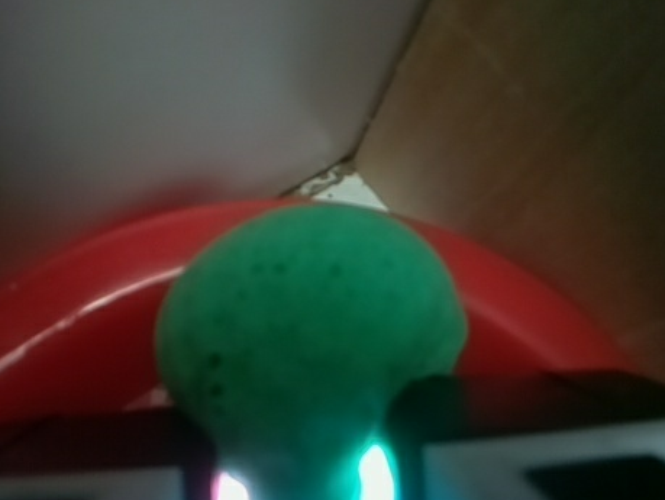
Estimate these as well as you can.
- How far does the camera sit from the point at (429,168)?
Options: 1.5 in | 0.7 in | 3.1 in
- 3.1 in
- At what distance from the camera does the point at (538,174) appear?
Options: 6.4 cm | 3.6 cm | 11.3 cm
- 6.4 cm
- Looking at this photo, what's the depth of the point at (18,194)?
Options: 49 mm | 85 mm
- 49 mm
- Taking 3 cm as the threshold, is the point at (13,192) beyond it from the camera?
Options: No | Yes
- Yes
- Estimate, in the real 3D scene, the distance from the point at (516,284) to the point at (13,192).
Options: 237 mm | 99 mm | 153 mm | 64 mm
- 64 mm
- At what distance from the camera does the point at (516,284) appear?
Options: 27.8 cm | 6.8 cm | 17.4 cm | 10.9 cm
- 6.8 cm
